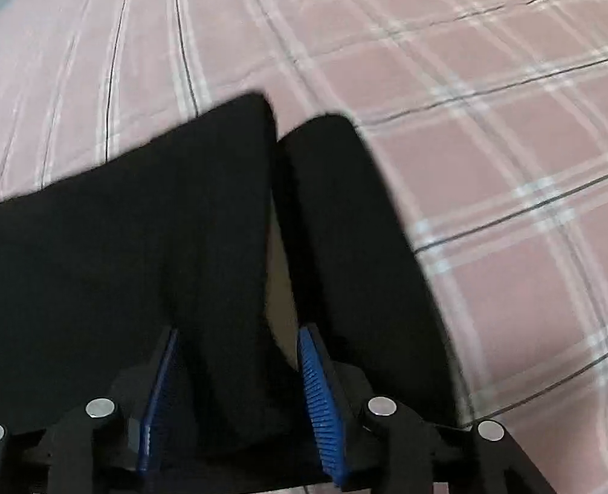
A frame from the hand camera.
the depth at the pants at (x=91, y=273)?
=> Approximately 23.1 centimetres.
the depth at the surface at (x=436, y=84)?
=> Approximately 24.5 centimetres.
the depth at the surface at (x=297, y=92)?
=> Approximately 27.1 centimetres.
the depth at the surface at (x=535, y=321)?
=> Approximately 17.4 centimetres.
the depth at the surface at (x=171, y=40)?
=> Approximately 34.8 centimetres.
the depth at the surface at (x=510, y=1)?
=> Approximately 26.4 centimetres.
